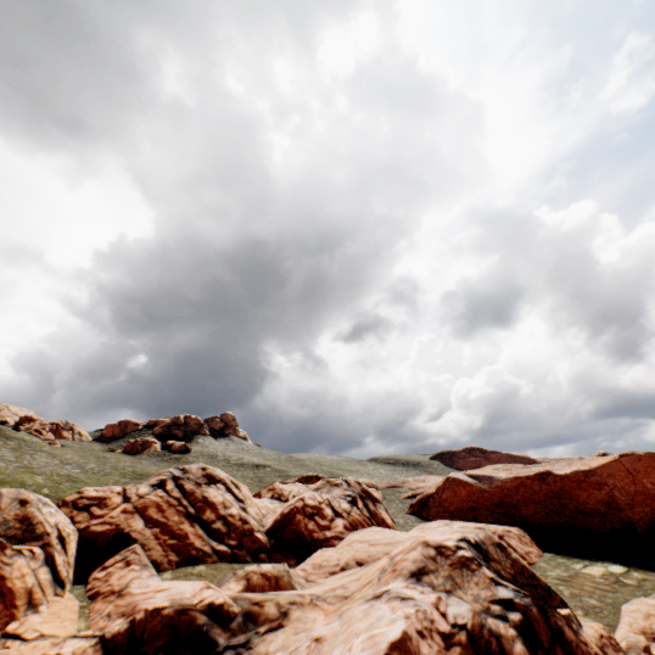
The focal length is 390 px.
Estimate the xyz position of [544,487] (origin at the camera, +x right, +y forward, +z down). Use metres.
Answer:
(25.62, 44.02, 19.15)

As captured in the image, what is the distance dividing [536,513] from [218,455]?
56364 mm

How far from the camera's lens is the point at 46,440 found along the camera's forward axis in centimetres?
6759

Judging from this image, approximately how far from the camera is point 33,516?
2381cm

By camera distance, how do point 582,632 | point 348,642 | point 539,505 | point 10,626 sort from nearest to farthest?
point 348,642 → point 582,632 → point 10,626 → point 539,505

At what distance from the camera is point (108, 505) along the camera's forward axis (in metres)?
30.8

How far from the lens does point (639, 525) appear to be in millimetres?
41444

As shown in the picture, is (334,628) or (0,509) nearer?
(334,628)

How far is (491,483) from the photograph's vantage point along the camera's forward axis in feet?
150

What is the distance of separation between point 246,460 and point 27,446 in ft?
114

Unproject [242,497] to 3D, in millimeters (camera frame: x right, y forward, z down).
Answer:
(-7972, 36141, 16398)

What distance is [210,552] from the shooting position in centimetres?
2928

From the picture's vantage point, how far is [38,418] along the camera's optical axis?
75658 mm

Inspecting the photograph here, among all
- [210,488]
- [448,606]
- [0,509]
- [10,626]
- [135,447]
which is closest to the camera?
[448,606]

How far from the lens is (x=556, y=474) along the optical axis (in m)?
43.6

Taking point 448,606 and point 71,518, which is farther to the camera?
point 71,518

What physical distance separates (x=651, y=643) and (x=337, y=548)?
760 inches

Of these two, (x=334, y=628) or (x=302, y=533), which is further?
(x=302, y=533)

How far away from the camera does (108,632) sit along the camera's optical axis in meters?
17.4

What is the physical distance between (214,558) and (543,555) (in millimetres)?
30230

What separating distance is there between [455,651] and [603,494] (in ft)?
134

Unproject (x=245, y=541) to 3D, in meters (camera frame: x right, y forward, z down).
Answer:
(-6.68, 30.94, 17.73)

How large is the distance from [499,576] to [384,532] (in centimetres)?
1650
